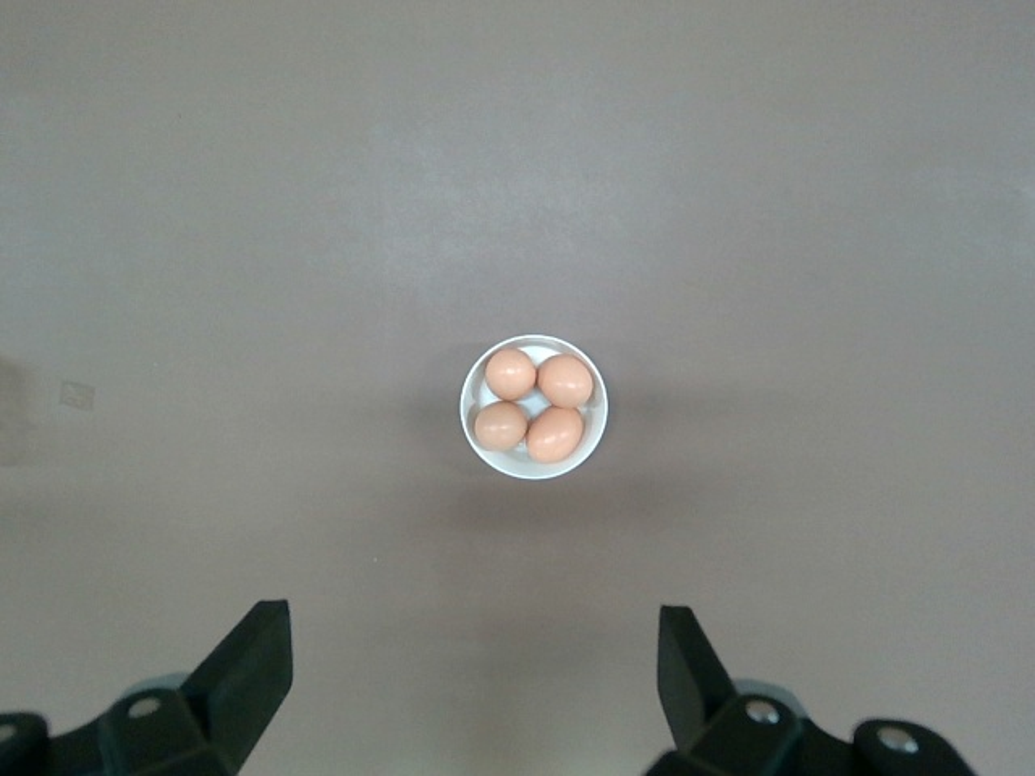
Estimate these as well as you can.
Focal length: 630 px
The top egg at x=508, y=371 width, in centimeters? About 3.9 centimeters
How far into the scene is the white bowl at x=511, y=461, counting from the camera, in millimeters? About 527 millimeters
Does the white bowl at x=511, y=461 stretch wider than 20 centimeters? No
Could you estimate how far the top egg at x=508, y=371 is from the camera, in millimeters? About 498 millimeters
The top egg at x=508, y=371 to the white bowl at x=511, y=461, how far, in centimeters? About 8.1 centimeters
